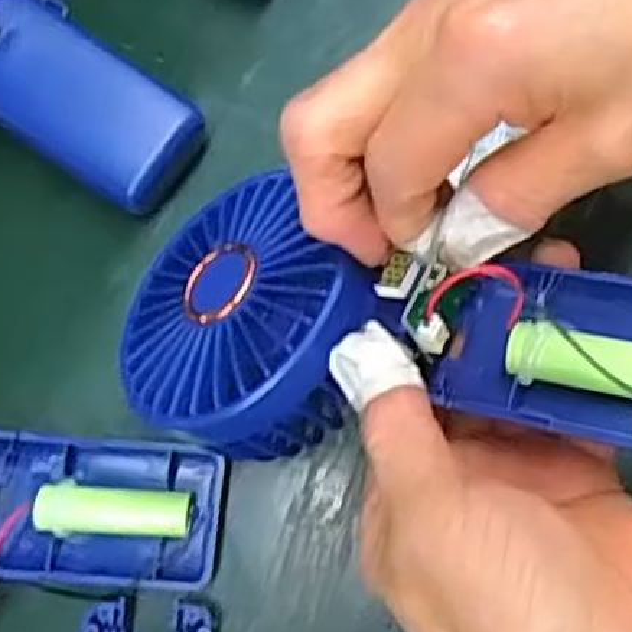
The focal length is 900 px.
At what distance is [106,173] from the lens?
0.316 m

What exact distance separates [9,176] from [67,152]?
3.6 cm

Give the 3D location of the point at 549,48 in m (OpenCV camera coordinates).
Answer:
(0.050, -0.058, 0.188)

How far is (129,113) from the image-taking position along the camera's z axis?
12.41 inches

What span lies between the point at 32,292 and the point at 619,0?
0.751 ft

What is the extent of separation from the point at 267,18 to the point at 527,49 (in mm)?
184

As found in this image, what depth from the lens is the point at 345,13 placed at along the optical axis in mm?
344

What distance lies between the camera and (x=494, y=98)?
194mm

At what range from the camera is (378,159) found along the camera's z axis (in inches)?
8.33

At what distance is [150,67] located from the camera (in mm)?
333

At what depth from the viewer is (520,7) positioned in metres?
0.189

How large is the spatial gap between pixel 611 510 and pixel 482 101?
0.108m

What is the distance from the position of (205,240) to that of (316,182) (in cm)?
8.1

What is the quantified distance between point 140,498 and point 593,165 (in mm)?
182

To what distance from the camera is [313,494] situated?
1.038ft

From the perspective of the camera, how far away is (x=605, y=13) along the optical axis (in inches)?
7.43

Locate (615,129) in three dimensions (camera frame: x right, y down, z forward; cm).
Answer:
(6.9, -4.3, 20.0)

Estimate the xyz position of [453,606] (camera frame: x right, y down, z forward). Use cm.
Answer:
(3.0, 6.1, 19.6)
